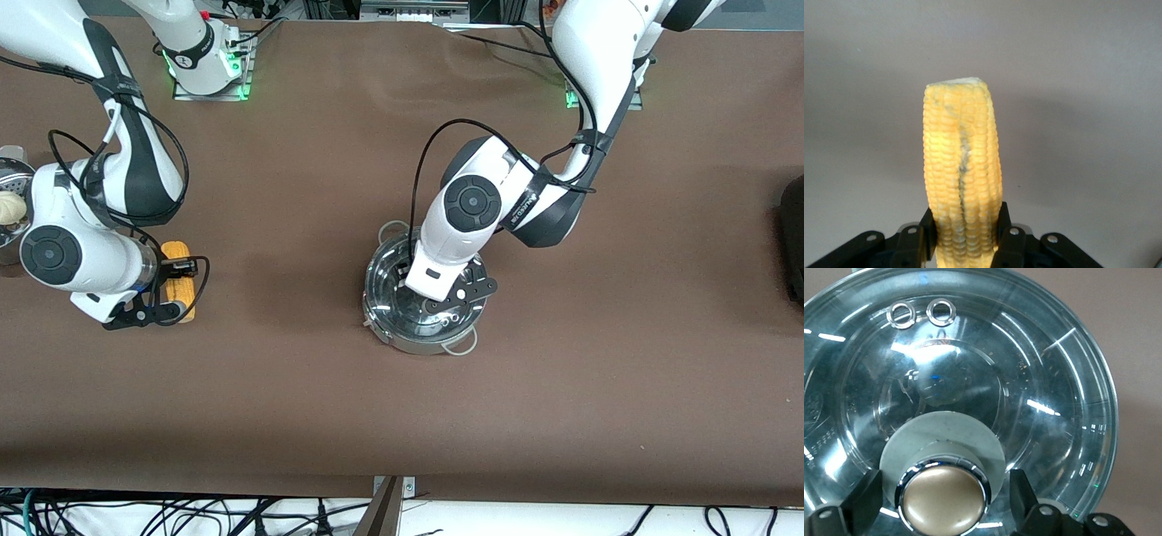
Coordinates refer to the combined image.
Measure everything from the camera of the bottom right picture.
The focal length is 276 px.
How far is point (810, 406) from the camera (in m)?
0.189
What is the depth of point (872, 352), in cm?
19.0
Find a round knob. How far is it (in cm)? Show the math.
Position in the image: (942, 497)
Opposite edges: (916, 529), (969, 472)
Apparent span = √((969 - 916)² + (529 - 472)²) = 78 px
Physical span ≈ 3.8 cm
Depth = focal length · physical span / apparent span = 276 · 3.8 / 78 = 13.4 cm
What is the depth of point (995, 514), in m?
0.201
